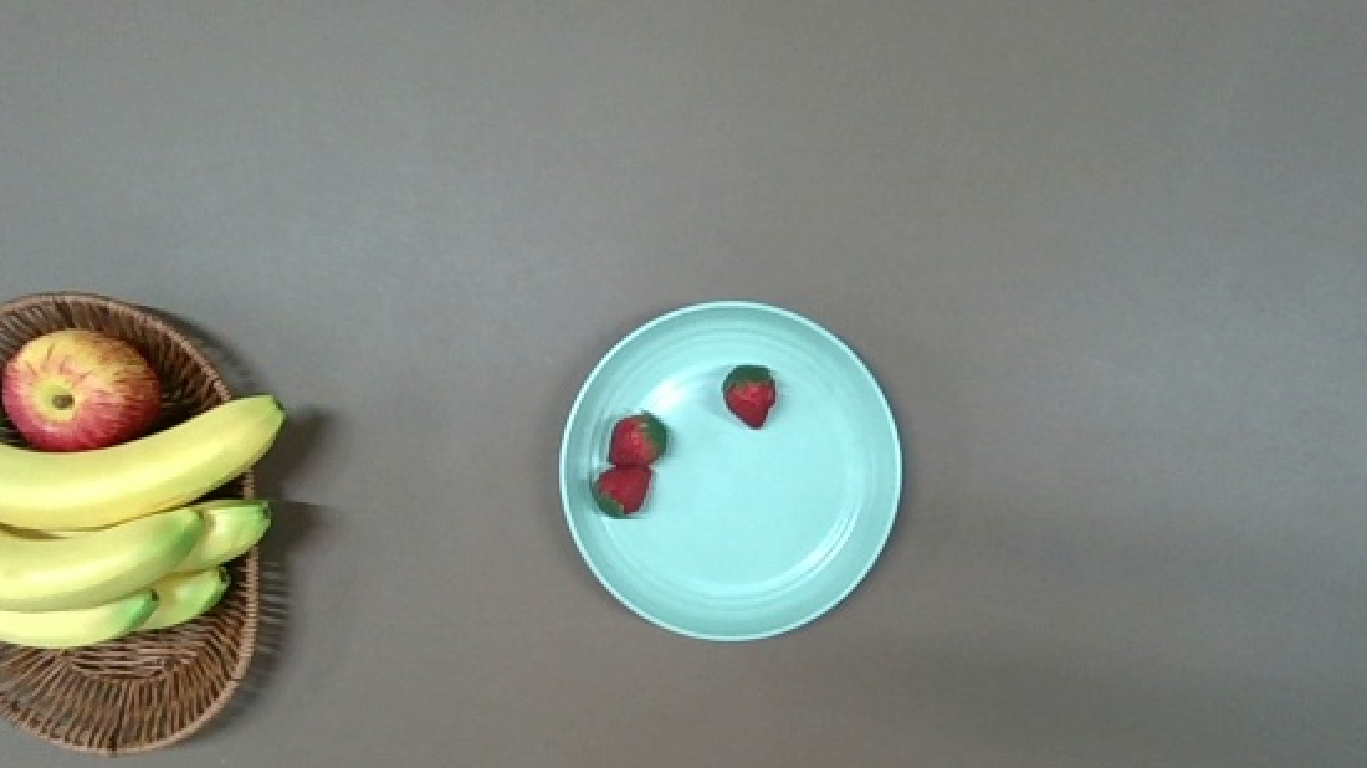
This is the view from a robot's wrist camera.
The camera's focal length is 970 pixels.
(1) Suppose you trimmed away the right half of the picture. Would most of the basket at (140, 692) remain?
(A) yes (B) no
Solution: A
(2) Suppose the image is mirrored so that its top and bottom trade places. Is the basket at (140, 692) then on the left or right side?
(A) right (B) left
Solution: B
